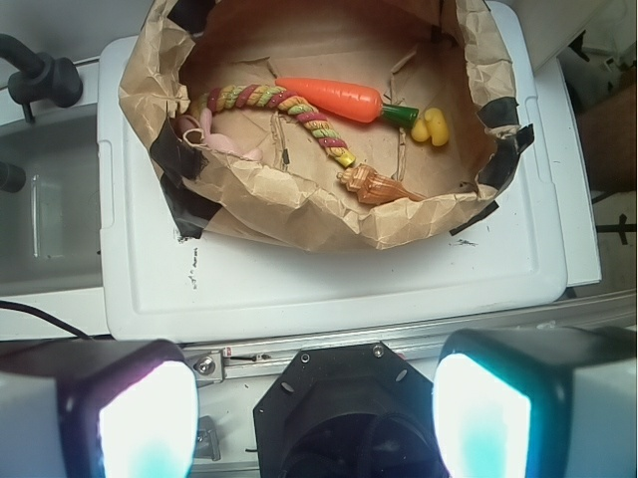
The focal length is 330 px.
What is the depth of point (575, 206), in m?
0.296
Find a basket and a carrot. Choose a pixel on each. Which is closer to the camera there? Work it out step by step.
Basket: at (299, 210), depth ≈ 18.8 cm
Carrot: at (333, 98), depth ≈ 28.2 cm
Compare the depths: 18.8 < 28.2
Closer: basket
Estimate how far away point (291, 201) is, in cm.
18.4
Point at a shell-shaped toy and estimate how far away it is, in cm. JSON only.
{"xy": [374, 184], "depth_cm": 27.1}
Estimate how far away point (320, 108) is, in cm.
29.1
